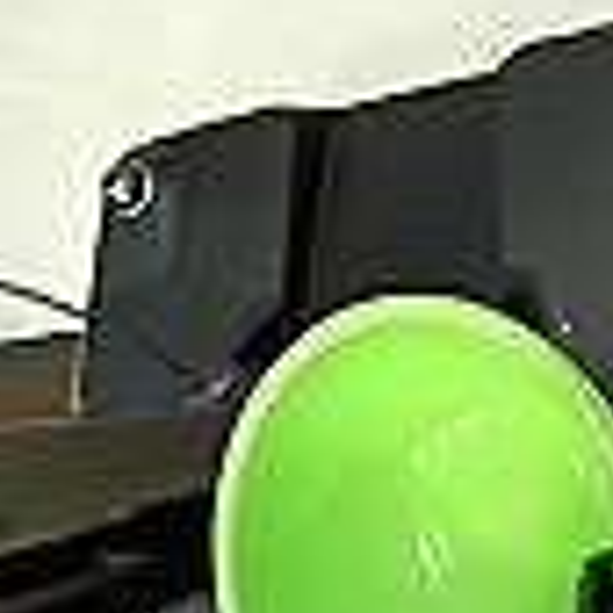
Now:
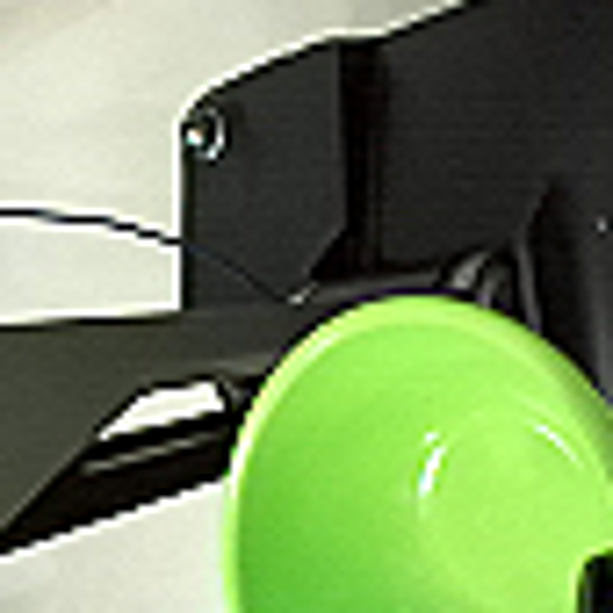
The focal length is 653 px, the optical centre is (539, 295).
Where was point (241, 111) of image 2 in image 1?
[174, 169]
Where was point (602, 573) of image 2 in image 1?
on the gripper
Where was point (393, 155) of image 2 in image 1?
[342, 232]
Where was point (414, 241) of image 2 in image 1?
hidden
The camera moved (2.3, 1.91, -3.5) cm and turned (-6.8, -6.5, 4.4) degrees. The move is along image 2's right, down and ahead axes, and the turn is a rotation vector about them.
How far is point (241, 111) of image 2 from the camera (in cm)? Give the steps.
Same point in image 1: (174, 169)
Lens distortion: small
Without the rotation = (174, 169) rotated by (6.8, 6.5, -4.4) degrees = (246, 121)
Shift in y = 121 − 111 = 10 px
Pixels from centre = 121 − 295 = -174 px
Depth = (focal length × move down − pixels from centre × move ahead) ÷ shift = (653 × 1.91 − (-174) × (-3.5)) ÷ 10 = (1247.23 − 609) ÷ 10 = 638.23 ÷ 10 = 63.8 cm
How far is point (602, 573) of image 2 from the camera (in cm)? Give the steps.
Same point in image 1: it moves with the camera, so can't triangulate
Depth ≈ 13.5 cm
